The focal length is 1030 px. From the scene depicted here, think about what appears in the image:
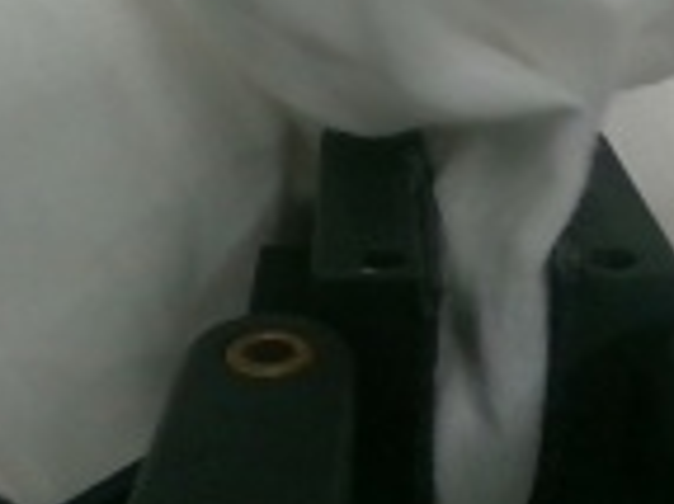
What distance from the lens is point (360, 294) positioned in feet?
0.269

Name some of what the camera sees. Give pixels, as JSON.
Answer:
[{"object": "white cloth", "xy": [492, 280]}]

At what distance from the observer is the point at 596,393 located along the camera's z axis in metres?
0.078

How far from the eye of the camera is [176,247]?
4.14 inches

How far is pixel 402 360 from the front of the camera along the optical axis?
81mm

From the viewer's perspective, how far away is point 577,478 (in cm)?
8.0

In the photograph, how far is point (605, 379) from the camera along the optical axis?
7.7 cm

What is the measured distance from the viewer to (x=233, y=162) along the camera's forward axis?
10.6 cm
